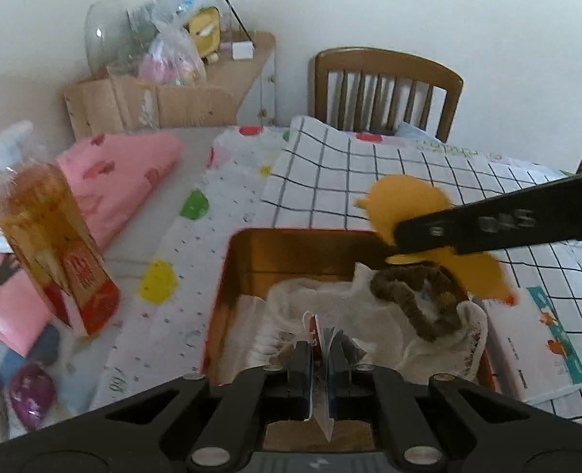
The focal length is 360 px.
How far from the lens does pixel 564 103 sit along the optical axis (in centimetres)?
101.1

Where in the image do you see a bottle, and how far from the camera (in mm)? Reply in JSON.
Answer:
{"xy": [49, 232], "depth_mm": 219}

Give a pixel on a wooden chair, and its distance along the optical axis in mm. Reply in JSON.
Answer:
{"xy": [384, 82], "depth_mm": 1051}

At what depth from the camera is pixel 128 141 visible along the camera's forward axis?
493 millimetres

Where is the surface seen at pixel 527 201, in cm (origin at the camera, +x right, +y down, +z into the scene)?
(7.8, -1.3, 10.1)

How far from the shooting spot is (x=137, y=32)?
556mm

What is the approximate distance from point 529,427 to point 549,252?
16.12 inches

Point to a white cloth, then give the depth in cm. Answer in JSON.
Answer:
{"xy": [321, 299], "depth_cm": 25.4}

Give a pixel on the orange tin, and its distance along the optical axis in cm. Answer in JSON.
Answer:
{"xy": [244, 275], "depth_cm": 30.8}

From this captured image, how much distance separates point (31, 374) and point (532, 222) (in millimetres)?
344

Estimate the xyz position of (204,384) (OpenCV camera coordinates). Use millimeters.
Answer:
(-24, 39, 88)

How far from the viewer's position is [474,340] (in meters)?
0.214

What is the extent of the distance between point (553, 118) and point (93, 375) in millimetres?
1533

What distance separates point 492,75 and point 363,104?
0.475 m

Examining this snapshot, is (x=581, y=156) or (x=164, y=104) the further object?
(x=581, y=156)

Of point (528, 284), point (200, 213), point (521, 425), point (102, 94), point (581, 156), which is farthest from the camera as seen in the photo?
point (581, 156)

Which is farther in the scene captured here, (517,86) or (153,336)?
(517,86)

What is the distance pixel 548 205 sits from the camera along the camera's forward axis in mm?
94

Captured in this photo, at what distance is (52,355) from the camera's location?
0.267 m

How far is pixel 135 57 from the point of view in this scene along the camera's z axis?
1.844 ft

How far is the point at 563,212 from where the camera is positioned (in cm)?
9.1
